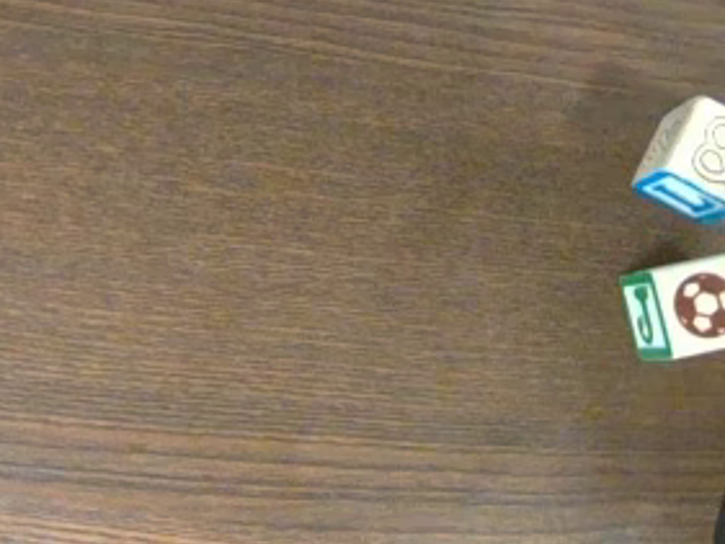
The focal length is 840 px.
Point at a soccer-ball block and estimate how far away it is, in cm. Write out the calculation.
Position in the image: (687, 302)
Endpoints: (681, 265), (699, 351)
Size in the image = sqrt((699 - 681)^2 + (351 - 265)^2) = 88 px
Real size: about 2.8 cm
Distance = focal length * real size / size in the image = 840 * 2.8 / 88 = 26.7 cm
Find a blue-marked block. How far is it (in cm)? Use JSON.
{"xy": [659, 186], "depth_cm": 29.8}
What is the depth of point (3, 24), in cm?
31.8
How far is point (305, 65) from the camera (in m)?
0.317
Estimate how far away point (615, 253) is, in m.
0.307
